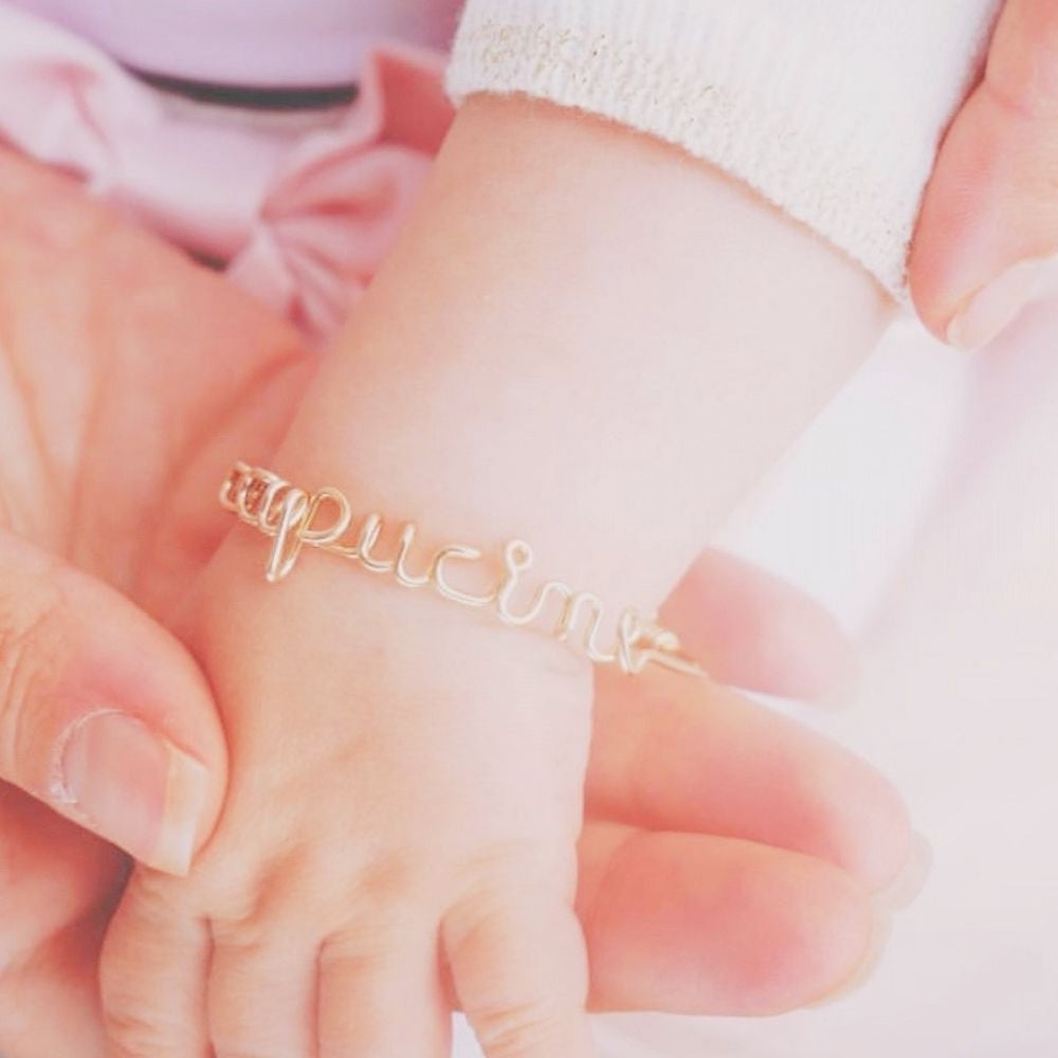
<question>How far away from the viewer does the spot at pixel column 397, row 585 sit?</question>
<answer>19.4cm</answer>
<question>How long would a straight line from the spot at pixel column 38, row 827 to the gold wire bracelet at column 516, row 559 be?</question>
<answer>5.5cm</answer>
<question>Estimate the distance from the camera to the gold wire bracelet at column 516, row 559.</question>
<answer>19.4cm</answer>
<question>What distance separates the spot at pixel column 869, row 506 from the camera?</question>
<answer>24.4cm</answer>
